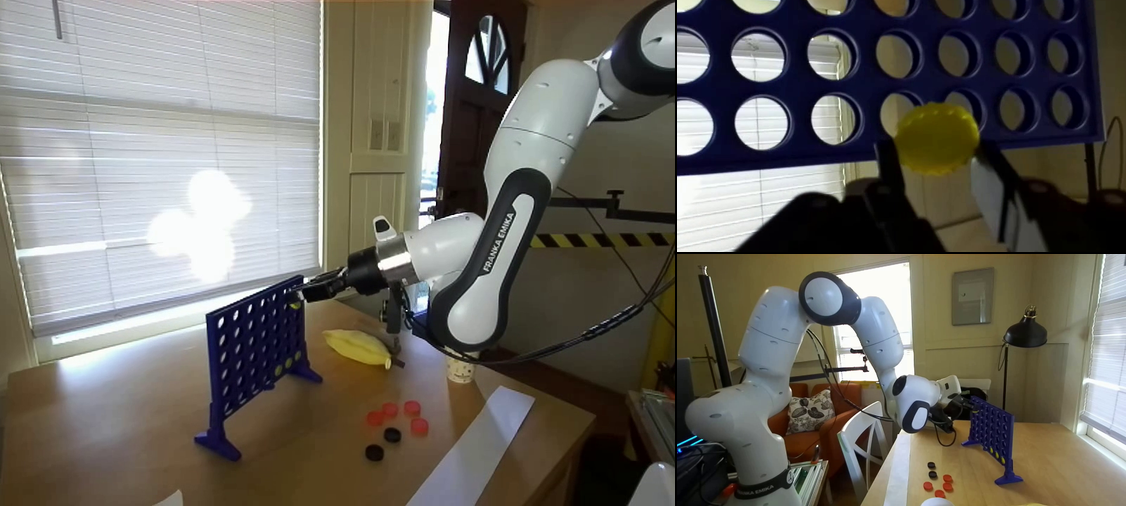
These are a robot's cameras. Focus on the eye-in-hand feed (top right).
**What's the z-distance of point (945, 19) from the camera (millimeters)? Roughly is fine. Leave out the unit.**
239

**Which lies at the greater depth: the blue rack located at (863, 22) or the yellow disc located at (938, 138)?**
blue rack

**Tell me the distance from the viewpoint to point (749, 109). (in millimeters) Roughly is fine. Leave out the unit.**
720

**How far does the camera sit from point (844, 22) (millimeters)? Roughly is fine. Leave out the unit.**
217

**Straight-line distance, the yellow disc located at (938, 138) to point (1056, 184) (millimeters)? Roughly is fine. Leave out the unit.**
1213

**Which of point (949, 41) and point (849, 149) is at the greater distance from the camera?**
point (949, 41)

